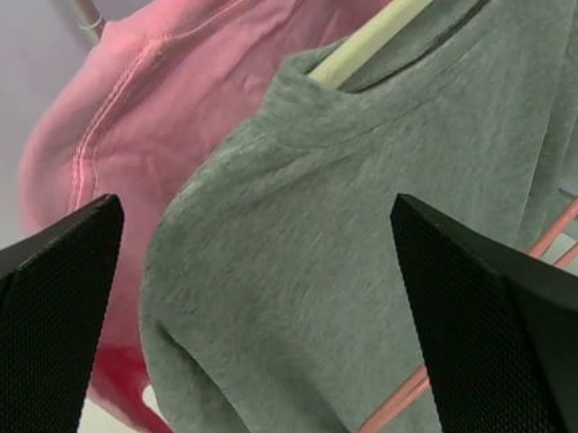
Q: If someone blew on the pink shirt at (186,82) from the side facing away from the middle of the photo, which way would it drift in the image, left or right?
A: right
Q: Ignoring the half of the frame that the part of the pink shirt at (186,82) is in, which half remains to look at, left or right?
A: right
